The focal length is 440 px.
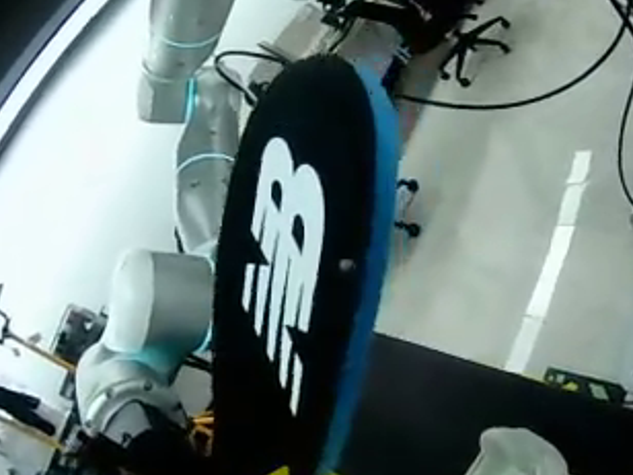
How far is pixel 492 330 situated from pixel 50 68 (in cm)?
324.2

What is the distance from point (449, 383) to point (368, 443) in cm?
15.1

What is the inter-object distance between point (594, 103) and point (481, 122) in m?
0.799

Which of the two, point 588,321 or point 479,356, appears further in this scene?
point 479,356

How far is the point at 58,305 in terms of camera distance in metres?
2.804

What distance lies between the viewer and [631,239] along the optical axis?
1134 mm

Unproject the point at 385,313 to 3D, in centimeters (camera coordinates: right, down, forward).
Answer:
(34.9, 37.7, 214.5)

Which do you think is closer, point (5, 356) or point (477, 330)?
point (477, 330)

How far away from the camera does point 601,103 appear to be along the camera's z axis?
1565mm

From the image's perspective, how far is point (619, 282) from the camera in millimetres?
1101

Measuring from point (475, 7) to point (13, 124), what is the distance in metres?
3.945

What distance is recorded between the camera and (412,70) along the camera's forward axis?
3.854 meters

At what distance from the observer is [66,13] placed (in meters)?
2.591

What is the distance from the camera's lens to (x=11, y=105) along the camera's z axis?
7.939 ft

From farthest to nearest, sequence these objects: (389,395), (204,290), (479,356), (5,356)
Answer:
(5,356) → (479,356) → (389,395) → (204,290)

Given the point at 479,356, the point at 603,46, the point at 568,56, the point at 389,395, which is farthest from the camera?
the point at 568,56

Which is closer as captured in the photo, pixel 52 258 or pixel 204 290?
pixel 204 290

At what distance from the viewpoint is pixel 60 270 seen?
9.288ft

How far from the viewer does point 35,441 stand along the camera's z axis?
256.8 centimetres

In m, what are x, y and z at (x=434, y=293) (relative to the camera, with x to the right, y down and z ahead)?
(0.537, 0.240, 1.907)

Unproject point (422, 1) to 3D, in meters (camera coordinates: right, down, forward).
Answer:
(0.700, -1.600, 2.525)

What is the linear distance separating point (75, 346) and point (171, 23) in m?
2.714

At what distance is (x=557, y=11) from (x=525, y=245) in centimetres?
182.3
